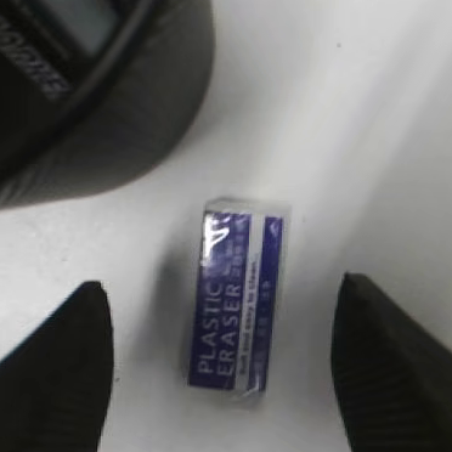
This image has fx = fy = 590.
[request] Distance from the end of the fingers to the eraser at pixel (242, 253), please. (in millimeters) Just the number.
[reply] 17
